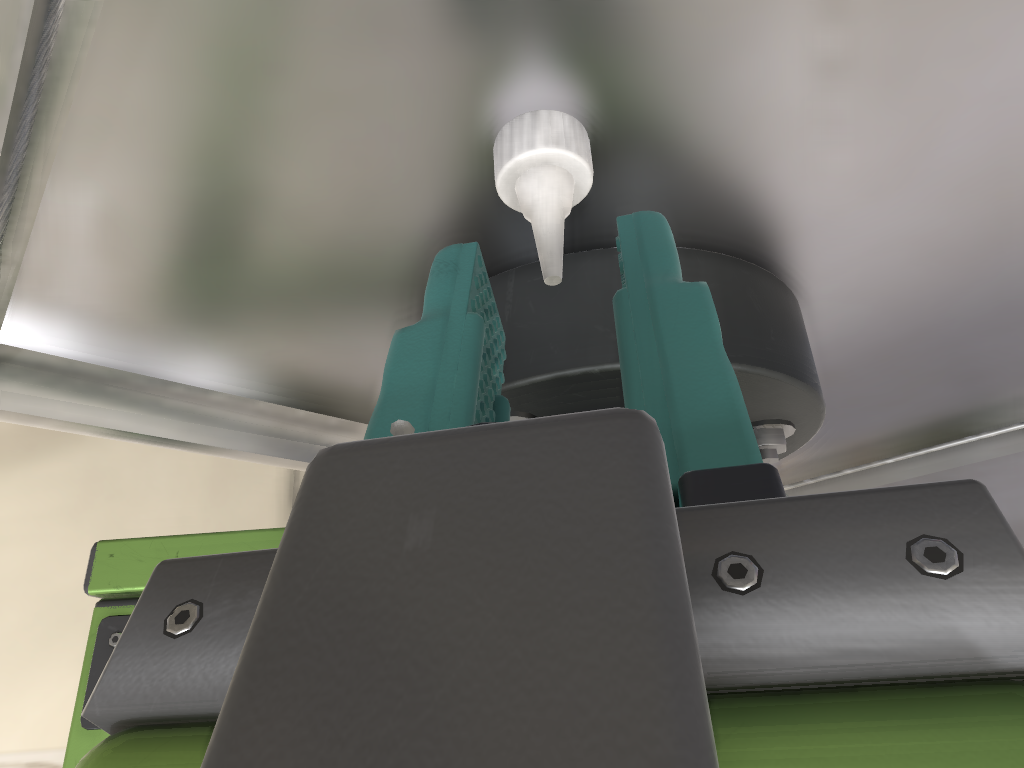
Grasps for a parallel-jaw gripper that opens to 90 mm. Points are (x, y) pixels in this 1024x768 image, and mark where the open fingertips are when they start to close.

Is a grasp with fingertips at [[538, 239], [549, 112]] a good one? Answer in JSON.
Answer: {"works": true}

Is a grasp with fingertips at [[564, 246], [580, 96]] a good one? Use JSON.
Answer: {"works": true}

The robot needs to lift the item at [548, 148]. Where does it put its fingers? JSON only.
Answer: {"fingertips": [[468, 188], [620, 171]]}

